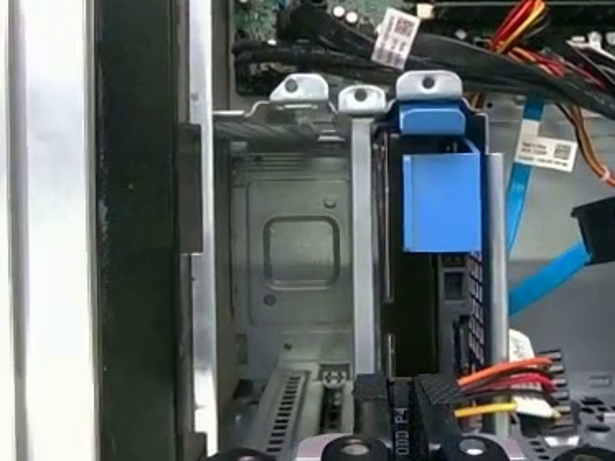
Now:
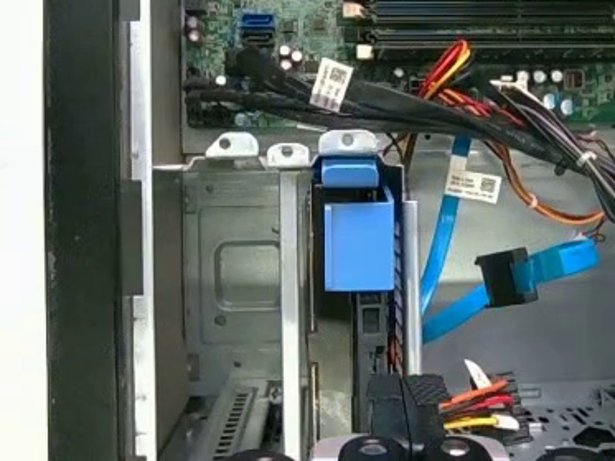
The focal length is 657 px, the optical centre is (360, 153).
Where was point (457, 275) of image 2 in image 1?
[524, 255]
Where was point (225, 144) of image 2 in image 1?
[291, 86]
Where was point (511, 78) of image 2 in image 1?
[583, 39]
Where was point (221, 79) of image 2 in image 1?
[273, 42]
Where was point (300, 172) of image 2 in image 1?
[374, 119]
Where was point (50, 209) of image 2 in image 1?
[101, 155]
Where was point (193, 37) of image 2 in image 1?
out of view
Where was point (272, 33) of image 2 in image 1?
out of view
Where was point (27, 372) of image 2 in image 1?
[69, 353]
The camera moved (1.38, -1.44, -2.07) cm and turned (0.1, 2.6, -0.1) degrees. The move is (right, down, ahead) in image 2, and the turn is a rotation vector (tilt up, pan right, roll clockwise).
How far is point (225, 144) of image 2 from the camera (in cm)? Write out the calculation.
Same point in image 1: (291, 86)
Lens distortion: small
Corrected for the turn = (291, 86) rotated by (-0.1, -2.6, 0.1) degrees = (261, 87)
Parallax in y = 87 - 144 = -57 px
Pixels from centre = 87 - 153 = -66 px
Depth = (focal length * move down - pixels from centre * move ahead) / parallax = (657 * (-1.44) - (-66) * (-2.07)) / (-57) = (-946.08 - 136.62) / (-57) = -1082.7 / (-57) = 19.0 cm
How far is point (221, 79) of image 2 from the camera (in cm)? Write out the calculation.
Same point in image 1: (273, 42)
Lens distortion: small
Corrected for the turn = (273, 42) rotated by (-0.1, -2.6, 0.1) degrees = (243, 42)
Parallax in y = 42 - 79 = -37 px
Pixels from centre = 42 - 153 = -111 px
Depth = (focal length * move down - pixels from centre * move ahead) / parallax = (657 * (-1.44) - (-111) * (-2.07)) / (-37) = (-946.08 - 229.77) / (-37) = -1175.85 / (-37) = 31.8 cm
